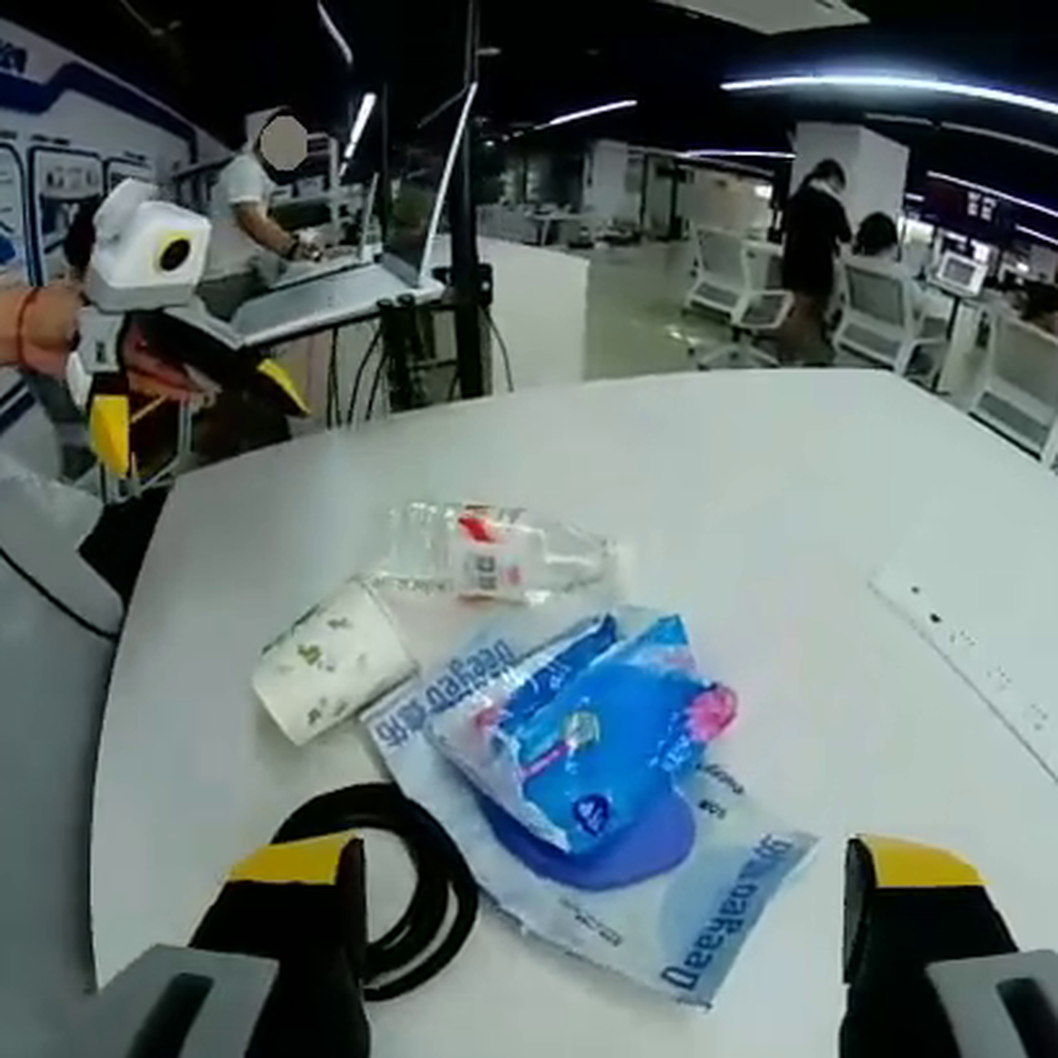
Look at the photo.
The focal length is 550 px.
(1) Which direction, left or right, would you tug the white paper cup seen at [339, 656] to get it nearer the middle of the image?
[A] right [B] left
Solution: A
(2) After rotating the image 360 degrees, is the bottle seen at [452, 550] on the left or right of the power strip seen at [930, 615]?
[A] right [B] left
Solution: B
